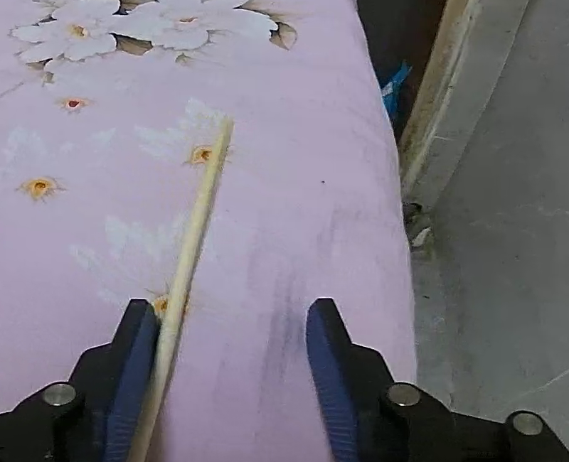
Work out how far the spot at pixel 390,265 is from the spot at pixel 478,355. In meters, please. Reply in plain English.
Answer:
As the crow flies, the spot at pixel 390,265 to the spot at pixel 478,355 is 0.779 m.
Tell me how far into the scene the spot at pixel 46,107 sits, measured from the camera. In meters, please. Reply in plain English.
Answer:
The z-distance from the camera to the spot at pixel 46,107 is 0.177 m.
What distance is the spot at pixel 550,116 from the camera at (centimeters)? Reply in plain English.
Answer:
The spot at pixel 550,116 sits 63.6 cm from the camera.
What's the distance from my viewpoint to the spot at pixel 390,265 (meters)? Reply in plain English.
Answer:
The camera is separated from the spot at pixel 390,265 by 0.155 m.
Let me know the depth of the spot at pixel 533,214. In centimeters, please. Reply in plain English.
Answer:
Looking through the camera, the spot at pixel 533,214 is about 68.3 cm away.
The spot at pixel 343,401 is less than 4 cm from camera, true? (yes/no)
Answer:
no
